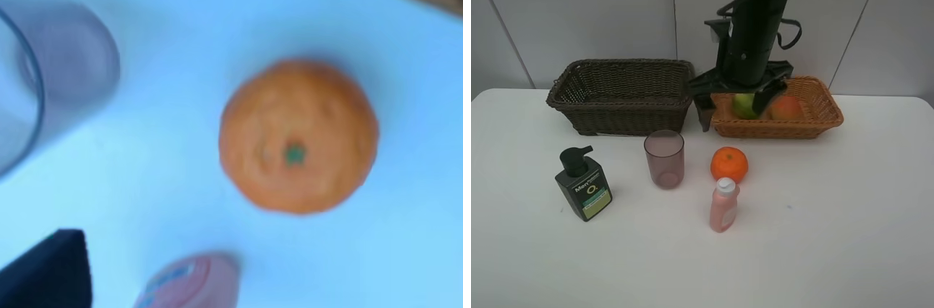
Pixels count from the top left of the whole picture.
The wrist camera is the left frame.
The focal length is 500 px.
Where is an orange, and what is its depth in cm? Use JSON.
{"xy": [299, 135], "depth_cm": 20.3}
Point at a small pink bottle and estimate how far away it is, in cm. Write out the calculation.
Position in the image: (187, 285)
Edges: (146, 285), (238, 285)
Size in pixels = 238 - 146 = 92 px
Physical size ≈ 4.8 cm
Distance = focal length * physical size / size in pixels = 500 * 4.8 / 92 = 26.1 cm
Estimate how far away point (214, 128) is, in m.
0.270
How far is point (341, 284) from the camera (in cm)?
28.7
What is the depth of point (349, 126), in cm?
20.6
